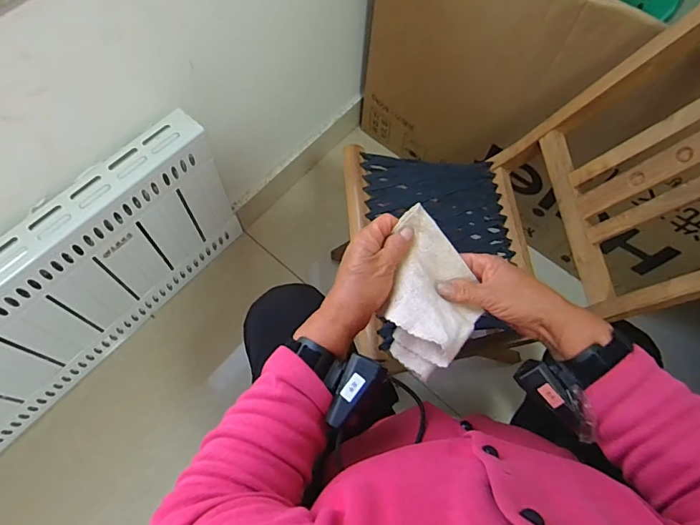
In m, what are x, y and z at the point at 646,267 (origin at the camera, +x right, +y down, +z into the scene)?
(0.625, 0.011, 0.953)

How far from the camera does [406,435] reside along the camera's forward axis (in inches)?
18.39

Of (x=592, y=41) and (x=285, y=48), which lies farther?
(x=285, y=48)

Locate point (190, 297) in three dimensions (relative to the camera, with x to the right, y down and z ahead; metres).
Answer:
(-0.384, 0.085, 1.092)

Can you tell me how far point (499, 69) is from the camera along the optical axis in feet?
2.667

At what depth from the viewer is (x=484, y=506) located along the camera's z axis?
0.903ft

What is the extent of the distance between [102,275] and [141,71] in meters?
0.321

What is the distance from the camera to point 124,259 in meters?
0.742

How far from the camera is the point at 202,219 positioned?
33.66 inches

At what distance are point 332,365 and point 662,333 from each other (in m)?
0.985

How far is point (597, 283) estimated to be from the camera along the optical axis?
608 millimetres

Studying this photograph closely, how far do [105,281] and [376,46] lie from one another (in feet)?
2.450

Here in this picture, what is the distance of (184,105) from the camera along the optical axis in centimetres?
76.5

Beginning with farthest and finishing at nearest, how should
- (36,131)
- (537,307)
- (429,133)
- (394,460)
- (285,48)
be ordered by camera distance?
(429,133) → (285,48) → (36,131) → (537,307) → (394,460)

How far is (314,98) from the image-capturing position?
3.566 feet

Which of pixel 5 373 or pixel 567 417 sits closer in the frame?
pixel 567 417

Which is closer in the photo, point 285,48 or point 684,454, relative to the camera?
point 684,454

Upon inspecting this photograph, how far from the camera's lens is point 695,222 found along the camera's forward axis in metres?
0.804

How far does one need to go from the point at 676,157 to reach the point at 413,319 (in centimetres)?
40.4

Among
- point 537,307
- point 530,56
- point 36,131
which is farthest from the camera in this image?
point 530,56

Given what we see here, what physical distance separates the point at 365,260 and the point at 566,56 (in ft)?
1.755

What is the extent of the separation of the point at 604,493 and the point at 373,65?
0.987 m

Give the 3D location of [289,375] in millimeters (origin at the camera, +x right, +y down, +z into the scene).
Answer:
(-54, 101, 407)
